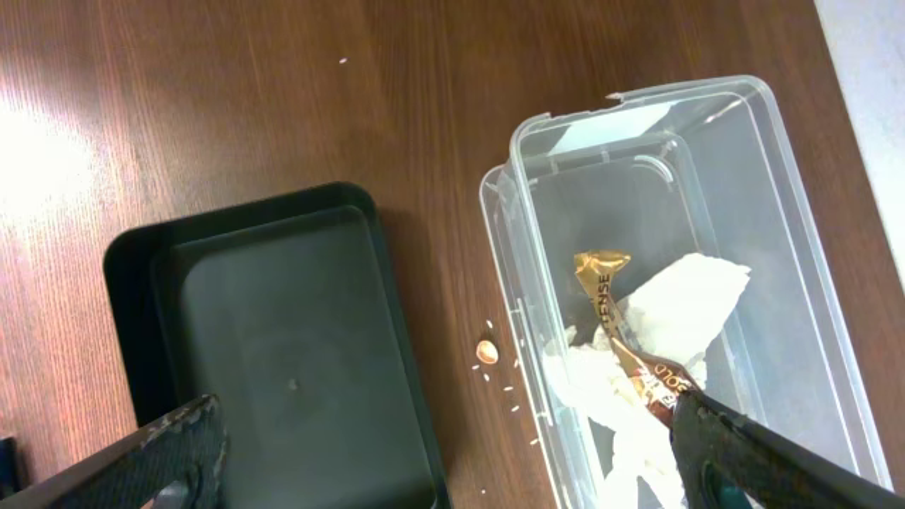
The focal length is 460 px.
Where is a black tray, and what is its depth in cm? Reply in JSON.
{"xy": [252, 289], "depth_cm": 35.2}
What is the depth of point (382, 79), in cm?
38.4
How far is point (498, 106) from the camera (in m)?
0.395
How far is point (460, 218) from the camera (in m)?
0.381
